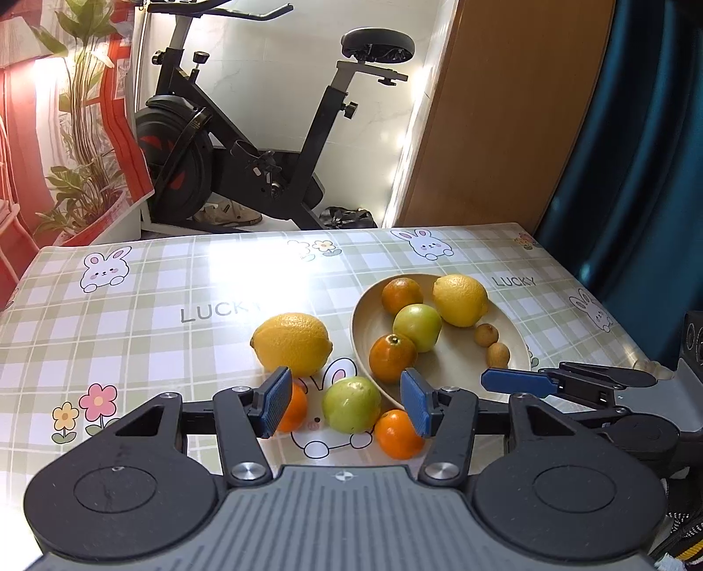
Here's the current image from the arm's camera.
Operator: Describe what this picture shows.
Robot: Black gripper jaws with blue tips reach over a patterned table holding fruit and a round plate, with household items in the background.
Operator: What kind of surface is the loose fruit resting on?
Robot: A table with a checked, bunny-patterned cover
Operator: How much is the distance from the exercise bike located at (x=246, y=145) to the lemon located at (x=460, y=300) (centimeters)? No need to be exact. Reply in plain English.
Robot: approx 70 cm
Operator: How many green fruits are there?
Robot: Two green fruits
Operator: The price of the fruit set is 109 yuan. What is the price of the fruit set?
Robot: The fruit set costs 109 yuan.
